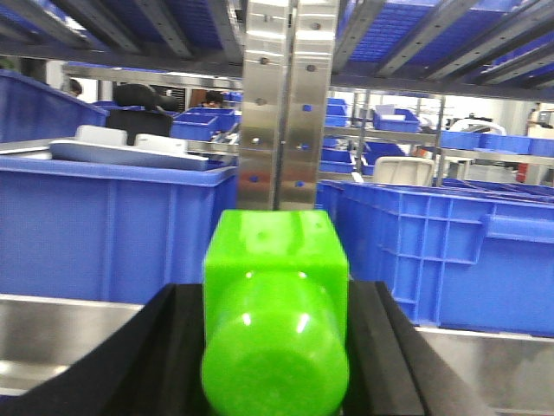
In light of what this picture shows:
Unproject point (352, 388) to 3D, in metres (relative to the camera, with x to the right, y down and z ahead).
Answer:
(0.017, 0.039, 0.085)

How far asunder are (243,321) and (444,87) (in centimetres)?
124.1

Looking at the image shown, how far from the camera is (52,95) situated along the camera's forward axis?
0.936 meters

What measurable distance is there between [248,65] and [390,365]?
0.451 m

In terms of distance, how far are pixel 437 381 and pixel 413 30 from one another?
943 millimetres

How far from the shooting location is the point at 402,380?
75 mm

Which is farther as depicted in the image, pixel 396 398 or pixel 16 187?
pixel 16 187

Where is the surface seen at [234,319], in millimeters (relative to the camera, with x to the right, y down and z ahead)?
(-6, 24, 77)

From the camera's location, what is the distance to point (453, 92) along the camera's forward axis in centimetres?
117.1

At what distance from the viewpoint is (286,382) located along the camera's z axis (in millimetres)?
76

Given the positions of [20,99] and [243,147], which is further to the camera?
[20,99]

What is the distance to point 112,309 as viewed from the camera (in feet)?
1.387

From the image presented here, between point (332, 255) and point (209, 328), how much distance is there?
0.096 feet

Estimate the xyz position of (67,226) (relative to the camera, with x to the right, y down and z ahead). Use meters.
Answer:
(-0.203, 0.038, 0.434)

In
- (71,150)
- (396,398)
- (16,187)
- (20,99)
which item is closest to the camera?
(396,398)

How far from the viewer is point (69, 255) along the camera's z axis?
438 millimetres

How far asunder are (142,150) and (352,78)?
807mm

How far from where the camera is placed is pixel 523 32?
856 millimetres

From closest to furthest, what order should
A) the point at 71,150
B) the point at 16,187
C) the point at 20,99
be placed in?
the point at 16,187 < the point at 71,150 < the point at 20,99

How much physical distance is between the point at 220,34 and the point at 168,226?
22.79 inches

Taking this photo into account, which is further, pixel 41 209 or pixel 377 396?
pixel 41 209

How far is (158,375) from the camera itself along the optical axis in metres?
0.084

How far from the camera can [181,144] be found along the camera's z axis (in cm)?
48.5
